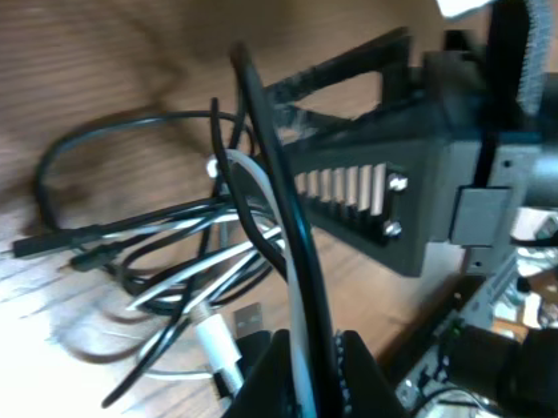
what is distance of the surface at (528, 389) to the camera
approx. 0.335 m

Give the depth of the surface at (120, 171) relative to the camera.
approx. 0.224 m

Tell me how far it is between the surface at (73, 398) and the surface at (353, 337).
approx. 0.192 m

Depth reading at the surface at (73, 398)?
approx. 0.224 m

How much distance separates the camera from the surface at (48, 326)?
approx. 0.213 m

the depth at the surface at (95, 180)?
approx. 0.217 m

